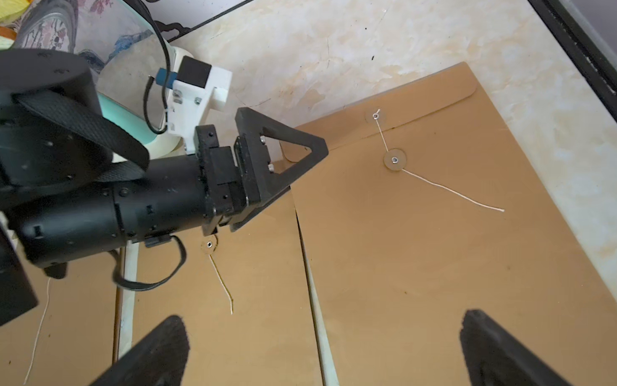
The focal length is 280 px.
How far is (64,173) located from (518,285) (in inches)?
13.39

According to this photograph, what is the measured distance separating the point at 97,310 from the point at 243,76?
0.374 metres

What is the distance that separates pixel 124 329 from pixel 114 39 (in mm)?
349

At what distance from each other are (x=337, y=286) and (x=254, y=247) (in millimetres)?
111

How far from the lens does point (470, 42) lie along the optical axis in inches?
12.88

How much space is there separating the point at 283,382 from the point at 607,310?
0.292 m

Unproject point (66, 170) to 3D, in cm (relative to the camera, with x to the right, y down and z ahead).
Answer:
(-12.3, -1.1, 15.1)

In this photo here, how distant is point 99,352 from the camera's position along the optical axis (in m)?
0.395

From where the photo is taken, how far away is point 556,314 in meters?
0.237

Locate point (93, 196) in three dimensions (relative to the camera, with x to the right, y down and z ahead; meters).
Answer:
(-0.122, 0.001, 0.169)

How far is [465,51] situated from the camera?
0.327 meters

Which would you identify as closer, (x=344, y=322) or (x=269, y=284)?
(x=344, y=322)

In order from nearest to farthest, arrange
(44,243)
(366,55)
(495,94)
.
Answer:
(44,243) < (495,94) < (366,55)

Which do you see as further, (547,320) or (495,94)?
(495,94)

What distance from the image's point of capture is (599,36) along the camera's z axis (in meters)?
0.306

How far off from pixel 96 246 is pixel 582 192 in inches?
15.25

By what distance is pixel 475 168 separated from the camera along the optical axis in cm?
28.8

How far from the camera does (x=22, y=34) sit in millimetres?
315

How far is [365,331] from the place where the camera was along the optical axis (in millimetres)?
287

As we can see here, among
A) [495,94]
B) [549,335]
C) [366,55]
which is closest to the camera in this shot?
[549,335]

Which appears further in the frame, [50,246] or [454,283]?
[454,283]

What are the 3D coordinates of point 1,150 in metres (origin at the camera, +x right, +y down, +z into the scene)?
(-0.137, -0.018, 0.133)

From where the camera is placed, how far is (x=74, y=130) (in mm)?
141
